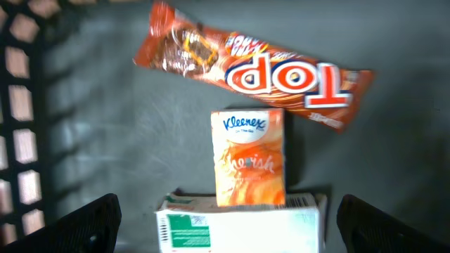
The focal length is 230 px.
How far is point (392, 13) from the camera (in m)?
0.17
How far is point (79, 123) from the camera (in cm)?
20.4
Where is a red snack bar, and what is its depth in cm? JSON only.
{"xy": [230, 60], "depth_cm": 17.0}
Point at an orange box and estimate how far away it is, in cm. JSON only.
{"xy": [247, 130], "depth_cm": 16.2}
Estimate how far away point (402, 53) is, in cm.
17.3
